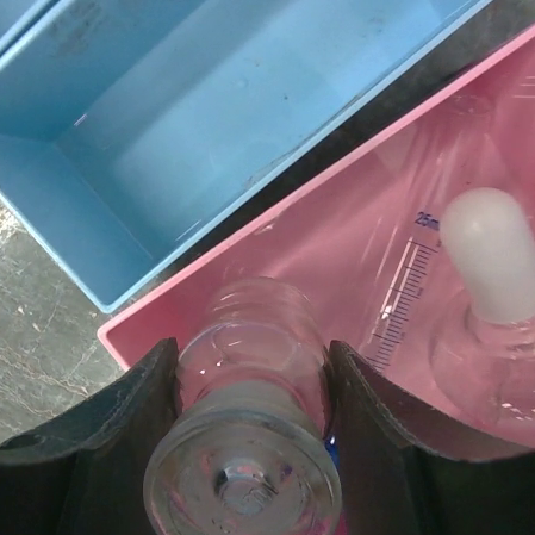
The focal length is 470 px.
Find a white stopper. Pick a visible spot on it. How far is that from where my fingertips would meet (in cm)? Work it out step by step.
Where the fingertips would meet: at (255, 352), depth ≈ 14.9 cm
White stopper: at (486, 237), depth ≈ 16.4 cm
Forward = object depth - fingertip depth = 16.4 - 14.9 = 1.5 cm
Right of the fingertips ≈ 8.2 cm
Down from the fingertips ≈ -3.8 cm
Distance = √(forward² + right² + down²) = √(1.5² + 8.2² + (-3.8)²) = 9.2 cm
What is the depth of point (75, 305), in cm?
22.0
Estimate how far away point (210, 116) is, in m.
0.196
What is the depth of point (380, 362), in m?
0.216
